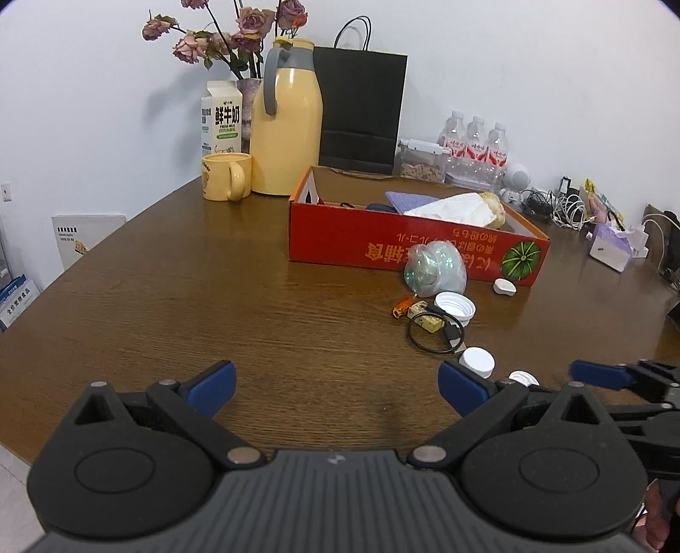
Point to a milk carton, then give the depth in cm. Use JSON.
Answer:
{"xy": [221, 119], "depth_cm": 57.0}

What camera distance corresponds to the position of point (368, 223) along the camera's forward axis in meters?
0.330

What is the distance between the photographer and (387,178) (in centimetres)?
52.1

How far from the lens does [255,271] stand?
33.4 cm

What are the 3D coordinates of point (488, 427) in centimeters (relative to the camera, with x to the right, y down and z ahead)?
(3.8, 3.6, 6.8)

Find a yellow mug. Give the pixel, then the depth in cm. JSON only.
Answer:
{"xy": [225, 176], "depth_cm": 50.6}

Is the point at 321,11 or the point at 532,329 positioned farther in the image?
the point at 321,11

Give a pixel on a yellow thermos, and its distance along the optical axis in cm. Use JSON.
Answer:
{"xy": [287, 123], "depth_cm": 51.3}

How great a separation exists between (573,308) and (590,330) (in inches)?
1.90

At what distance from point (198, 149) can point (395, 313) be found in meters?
0.765

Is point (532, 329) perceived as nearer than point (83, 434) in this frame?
No

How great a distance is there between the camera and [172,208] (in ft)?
1.603

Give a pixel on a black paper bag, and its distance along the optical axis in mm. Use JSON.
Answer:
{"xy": [361, 106], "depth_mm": 617}

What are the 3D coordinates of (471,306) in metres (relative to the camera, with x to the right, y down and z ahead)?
(0.131, 0.022, 0.289)

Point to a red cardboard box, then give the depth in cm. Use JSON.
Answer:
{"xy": [382, 251], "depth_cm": 34.9}

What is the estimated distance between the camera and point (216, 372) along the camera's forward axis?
0.398 feet

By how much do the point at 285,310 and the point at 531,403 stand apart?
22.9 centimetres

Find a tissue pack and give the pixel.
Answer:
[616,246]

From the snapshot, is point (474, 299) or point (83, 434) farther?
point (474, 299)

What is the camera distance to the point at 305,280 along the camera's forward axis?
0.330 m

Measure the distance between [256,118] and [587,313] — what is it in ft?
2.064

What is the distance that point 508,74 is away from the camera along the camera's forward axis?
625 mm

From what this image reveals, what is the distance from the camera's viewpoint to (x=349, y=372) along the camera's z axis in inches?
8.94
